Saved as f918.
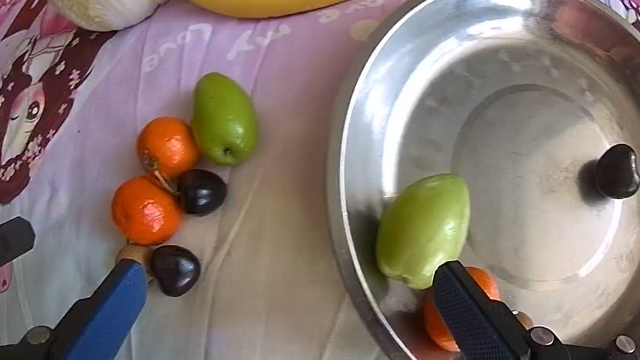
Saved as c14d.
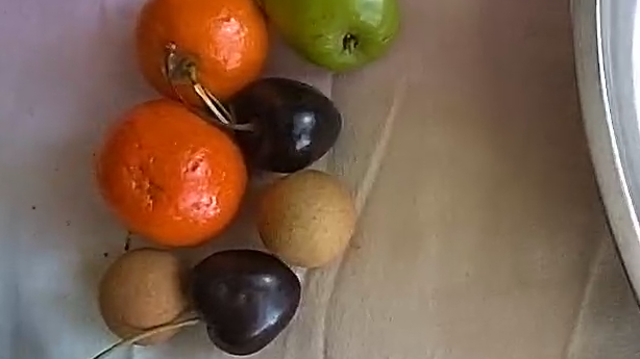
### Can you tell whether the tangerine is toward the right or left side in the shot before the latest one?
Left

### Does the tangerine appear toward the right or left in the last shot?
Left

